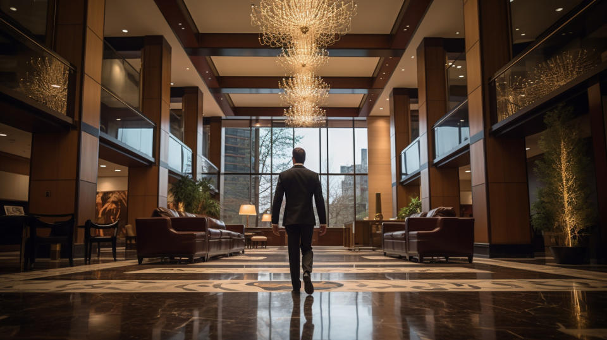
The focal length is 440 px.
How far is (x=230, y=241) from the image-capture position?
31.2 feet

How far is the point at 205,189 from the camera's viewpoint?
15.0 metres

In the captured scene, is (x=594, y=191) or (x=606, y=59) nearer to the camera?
(x=606, y=59)

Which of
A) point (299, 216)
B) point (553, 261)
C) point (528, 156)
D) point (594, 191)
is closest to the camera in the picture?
point (299, 216)

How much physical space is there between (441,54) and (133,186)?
9.58m

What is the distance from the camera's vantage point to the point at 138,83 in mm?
12289

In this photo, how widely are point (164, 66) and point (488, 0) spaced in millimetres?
8476

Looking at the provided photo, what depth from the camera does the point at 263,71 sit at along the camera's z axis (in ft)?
52.5

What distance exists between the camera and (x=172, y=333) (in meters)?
1.99

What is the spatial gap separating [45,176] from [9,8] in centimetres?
302

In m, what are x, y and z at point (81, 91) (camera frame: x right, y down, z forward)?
(-4.07, -1.44, 8.05)

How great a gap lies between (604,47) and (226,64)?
11.6m

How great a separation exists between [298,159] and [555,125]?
197 inches

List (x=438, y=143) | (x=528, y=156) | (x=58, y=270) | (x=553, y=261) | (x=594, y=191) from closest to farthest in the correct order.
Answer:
(x=58, y=270) → (x=553, y=261) → (x=594, y=191) → (x=438, y=143) → (x=528, y=156)

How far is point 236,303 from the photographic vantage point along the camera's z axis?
9.50 ft

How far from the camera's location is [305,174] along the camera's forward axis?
11.9ft

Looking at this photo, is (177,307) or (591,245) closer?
(177,307)

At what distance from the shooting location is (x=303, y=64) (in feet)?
34.8

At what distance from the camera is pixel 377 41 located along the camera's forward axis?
1312 cm

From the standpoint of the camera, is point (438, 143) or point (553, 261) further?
point (438, 143)

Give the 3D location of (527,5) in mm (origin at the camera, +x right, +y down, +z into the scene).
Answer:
(4674, -3444, 9188)

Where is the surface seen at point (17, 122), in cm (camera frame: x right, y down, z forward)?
(-482, -79, 740)

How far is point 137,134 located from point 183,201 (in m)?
3.58
